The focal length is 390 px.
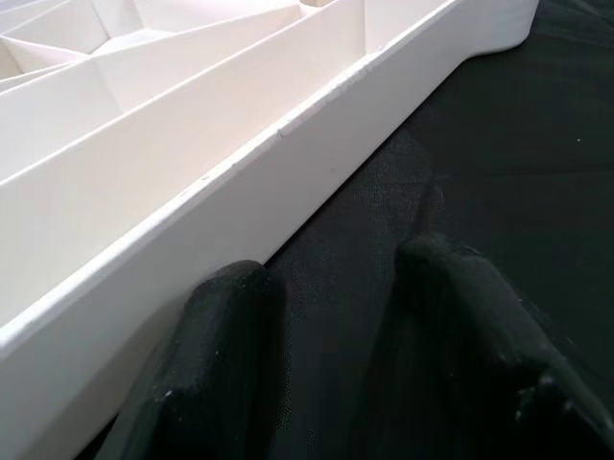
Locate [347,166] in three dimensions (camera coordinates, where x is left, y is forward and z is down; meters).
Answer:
(-0.013, 0.124, -0.019)

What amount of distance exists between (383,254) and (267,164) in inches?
1.71

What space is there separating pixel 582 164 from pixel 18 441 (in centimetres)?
17.9

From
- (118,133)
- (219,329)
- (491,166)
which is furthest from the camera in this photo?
(491,166)

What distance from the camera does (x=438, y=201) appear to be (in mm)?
123

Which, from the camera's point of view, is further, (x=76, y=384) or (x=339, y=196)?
(x=339, y=196)

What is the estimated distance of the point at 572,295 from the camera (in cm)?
10.0

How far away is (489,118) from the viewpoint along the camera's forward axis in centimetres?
15.3

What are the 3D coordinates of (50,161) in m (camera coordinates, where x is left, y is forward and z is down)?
(0.060, 0.091, -0.015)

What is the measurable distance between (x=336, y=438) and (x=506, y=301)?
4.3cm

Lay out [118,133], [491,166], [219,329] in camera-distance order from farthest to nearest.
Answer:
[491,166]
[118,133]
[219,329]

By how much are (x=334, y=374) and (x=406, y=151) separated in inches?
3.37

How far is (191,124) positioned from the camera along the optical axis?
0.389ft

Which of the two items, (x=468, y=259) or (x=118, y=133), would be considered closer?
(x=468, y=259)

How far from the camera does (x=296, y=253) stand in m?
0.110

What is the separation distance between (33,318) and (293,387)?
0.172 ft

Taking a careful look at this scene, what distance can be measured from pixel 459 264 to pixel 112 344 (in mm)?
66

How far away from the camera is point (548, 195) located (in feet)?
0.436

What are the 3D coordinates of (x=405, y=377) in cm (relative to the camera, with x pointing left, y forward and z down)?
(-2.2, 8.5, 3.3)

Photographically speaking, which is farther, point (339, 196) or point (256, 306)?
point (339, 196)

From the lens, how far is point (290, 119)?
0.293 ft

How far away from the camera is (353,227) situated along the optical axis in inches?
4.62

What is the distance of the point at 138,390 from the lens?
0.185ft
